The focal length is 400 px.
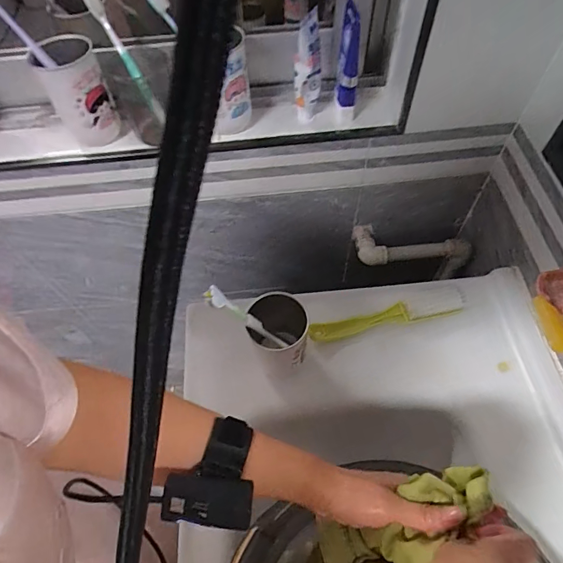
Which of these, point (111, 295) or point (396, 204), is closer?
point (396, 204)

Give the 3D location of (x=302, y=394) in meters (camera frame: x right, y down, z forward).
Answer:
(0.030, 0.158, 0.559)

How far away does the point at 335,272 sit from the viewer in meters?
0.878

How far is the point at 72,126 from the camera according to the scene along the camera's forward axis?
576 millimetres

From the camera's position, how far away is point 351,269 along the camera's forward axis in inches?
33.98

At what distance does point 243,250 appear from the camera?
82.1 cm

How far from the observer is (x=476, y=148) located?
63.5cm

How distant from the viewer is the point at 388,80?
24.10 inches

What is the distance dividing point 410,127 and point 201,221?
384mm

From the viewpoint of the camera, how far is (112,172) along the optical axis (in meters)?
0.614

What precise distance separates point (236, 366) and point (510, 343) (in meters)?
0.392

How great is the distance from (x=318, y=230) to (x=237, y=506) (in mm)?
549

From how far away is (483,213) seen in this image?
0.752 metres

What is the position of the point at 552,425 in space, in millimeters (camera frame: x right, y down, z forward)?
(354, 189, 521)

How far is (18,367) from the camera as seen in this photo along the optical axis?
275mm

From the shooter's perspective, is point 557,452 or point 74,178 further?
point 74,178

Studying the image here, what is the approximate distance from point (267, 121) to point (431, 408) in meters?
0.490

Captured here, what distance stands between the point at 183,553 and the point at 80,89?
0.584m

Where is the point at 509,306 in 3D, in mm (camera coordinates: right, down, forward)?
(337, 36, 588)

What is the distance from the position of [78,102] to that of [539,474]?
0.762 meters

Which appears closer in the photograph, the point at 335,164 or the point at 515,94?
the point at 515,94

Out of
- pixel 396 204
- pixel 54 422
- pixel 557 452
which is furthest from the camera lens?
pixel 396 204

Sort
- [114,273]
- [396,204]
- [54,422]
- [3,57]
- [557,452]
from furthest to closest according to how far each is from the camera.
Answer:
[114,273] > [396,204] > [3,57] > [557,452] > [54,422]
